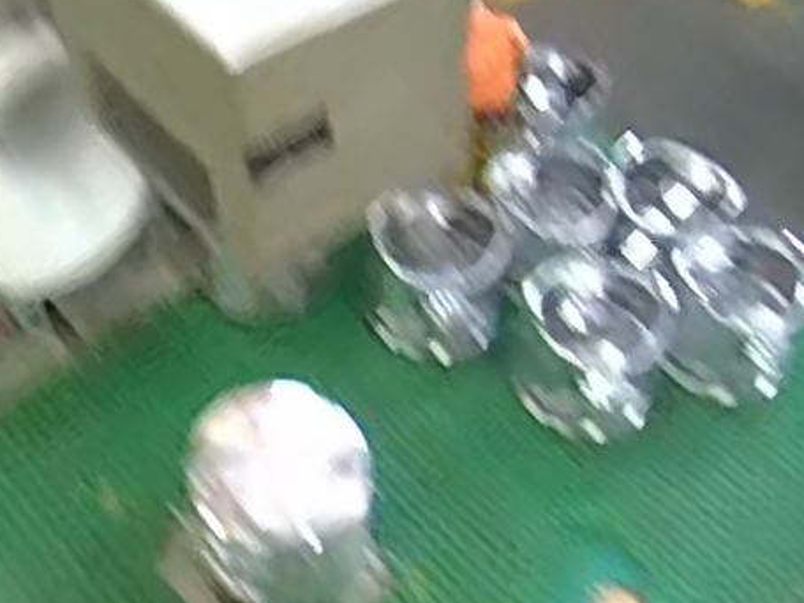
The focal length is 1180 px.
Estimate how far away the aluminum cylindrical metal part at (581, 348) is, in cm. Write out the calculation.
Endpoints: (588, 252), (589, 443)
Actual span ≈ 12.7 cm
Apparent span = sqrt((589 - 588)^2 + (443 - 252)^2) = 191 px
Depth = focal length * actual span / apparent span = 1180 * 12.7 / 191 = 78.5 cm
